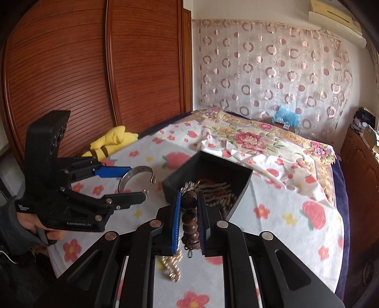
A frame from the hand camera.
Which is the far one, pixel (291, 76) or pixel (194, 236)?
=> pixel (291, 76)
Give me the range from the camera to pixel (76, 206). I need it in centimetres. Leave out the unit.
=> 11.1
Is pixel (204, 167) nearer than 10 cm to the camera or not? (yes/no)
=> no
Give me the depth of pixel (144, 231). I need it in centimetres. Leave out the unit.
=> 7.0
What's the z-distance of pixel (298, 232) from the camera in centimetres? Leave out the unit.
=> 19.5
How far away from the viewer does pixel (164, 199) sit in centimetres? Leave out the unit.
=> 29.2
